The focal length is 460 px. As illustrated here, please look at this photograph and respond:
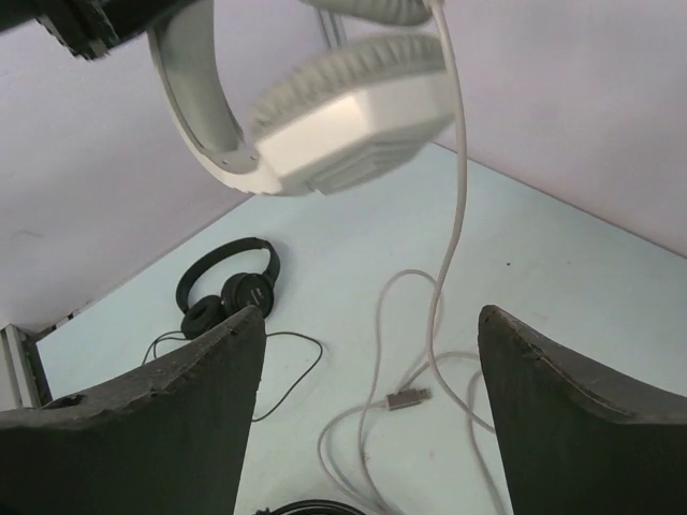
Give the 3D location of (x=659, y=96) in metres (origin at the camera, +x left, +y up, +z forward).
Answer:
(-0.324, 0.166, 0.450)

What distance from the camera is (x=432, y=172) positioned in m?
0.759

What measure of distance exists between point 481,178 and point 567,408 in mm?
685

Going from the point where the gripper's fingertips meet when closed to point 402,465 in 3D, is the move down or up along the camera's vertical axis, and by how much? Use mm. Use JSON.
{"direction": "down", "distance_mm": 195}

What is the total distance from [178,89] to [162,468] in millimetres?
272

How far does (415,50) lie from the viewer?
0.649ft

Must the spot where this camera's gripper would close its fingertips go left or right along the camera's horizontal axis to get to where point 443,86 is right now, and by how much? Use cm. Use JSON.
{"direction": "right", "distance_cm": 3.7}

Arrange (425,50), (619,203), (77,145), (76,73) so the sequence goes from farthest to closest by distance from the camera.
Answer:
(77,145) → (76,73) → (619,203) → (425,50)

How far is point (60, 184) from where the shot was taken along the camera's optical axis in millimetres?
728

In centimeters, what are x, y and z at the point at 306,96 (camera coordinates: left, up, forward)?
(1.6, 7.2, 20.7)

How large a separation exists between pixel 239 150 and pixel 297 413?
1.127ft

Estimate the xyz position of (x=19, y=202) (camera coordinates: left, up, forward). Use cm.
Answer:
(47.7, 8.2, 70.9)

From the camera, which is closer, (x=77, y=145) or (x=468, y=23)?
(x=468, y=23)

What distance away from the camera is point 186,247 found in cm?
80.1

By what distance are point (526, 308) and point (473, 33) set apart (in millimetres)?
366

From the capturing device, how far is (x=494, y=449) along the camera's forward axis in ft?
1.489

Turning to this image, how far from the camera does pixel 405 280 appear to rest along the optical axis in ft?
2.055

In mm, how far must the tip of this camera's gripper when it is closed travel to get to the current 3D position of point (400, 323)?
443

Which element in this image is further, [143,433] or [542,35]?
[542,35]

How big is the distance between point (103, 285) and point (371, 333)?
1.757ft

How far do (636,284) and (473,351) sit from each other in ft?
0.691

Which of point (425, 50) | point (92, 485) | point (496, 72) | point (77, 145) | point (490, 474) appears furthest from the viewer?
point (77, 145)

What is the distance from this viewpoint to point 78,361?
0.692 metres

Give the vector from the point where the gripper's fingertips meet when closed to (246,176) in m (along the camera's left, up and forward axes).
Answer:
(0.064, 0.065, 0.122)

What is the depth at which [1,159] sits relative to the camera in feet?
2.197

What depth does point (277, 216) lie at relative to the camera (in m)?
0.792

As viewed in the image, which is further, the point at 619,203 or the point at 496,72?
the point at 496,72
